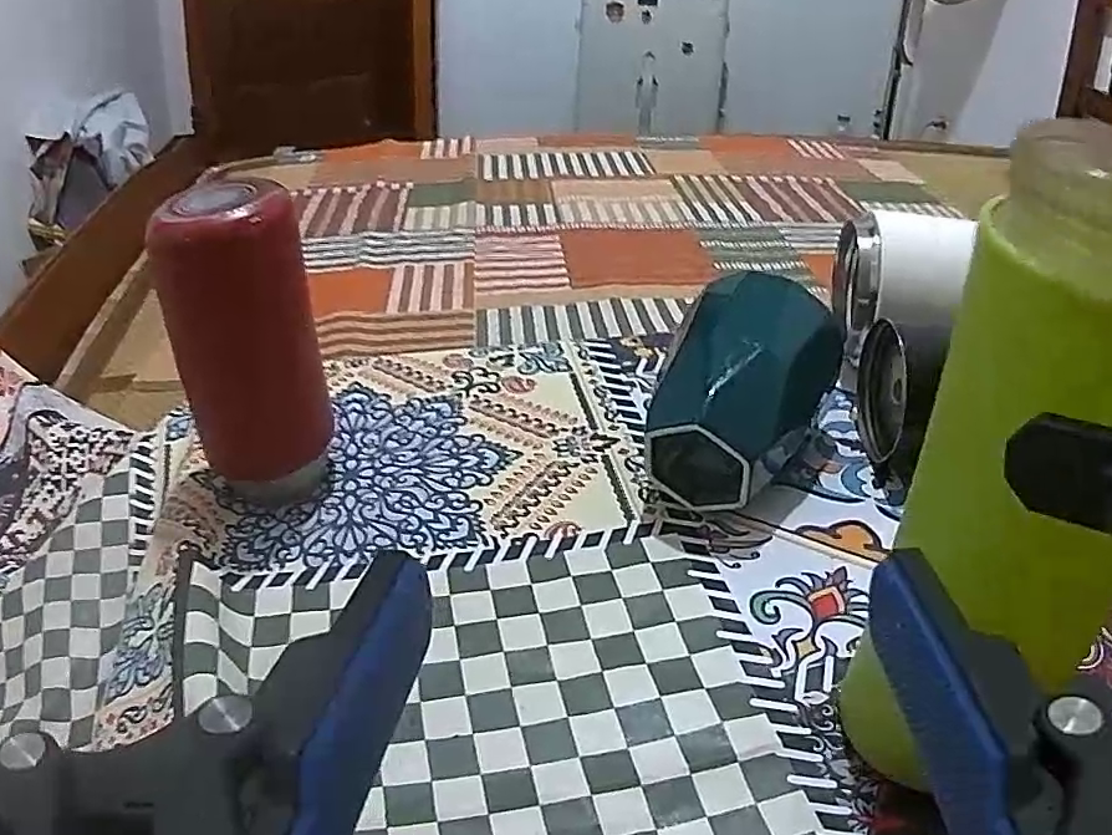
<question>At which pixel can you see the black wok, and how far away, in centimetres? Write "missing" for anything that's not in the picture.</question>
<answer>missing</answer>
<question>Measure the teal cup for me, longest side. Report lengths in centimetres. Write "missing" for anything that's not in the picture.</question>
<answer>10.4</answer>
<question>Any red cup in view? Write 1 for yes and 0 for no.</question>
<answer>1</answer>
